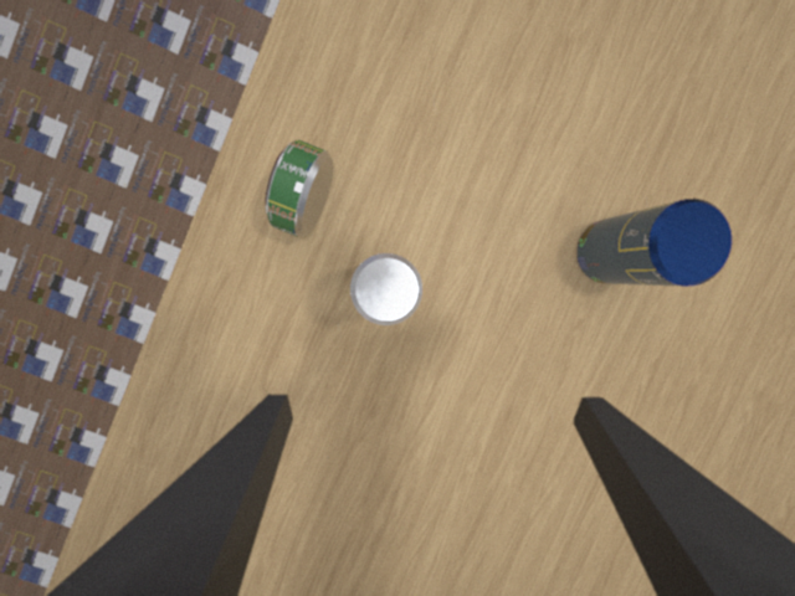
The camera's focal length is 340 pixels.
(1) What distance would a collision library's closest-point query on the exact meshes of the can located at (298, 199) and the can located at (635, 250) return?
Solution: 11.0 inches
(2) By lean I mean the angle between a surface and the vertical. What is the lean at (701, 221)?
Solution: 90 deg
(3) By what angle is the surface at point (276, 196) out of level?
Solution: 26 deg
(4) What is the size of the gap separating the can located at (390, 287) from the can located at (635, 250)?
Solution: 7.7 inches
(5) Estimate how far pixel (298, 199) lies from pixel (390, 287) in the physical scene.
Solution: 4.6 inches
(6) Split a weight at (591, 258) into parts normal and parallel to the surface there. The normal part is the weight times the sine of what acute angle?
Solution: 0 deg
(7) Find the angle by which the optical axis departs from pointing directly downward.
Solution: 5 deg
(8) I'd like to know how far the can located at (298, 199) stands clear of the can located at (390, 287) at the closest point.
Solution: 2.6 inches
